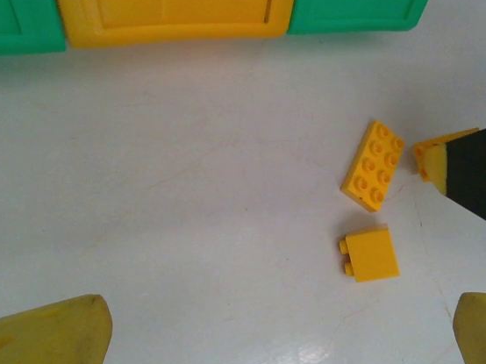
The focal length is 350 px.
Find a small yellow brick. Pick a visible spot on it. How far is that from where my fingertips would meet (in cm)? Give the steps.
Where the fingertips would meet: at (281, 312), depth ~ 9.4 cm
Small yellow brick: at (372, 254), depth ~ 22.8 cm
Ahead = object depth - fingertip depth = 22.8 - 9.4 = 13.4 cm
Right of the fingertips ~ 6.2 cm
Down from the fingertips ~ 1.2 cm
Straight-line distance = sqrt(ahead**2 + right**2 + down**2) = sqrt(13.4**2 + 6.2**2 + 1.2**2) = 14.8 cm
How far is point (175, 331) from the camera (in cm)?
18.6
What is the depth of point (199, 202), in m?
0.202
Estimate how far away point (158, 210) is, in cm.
19.1
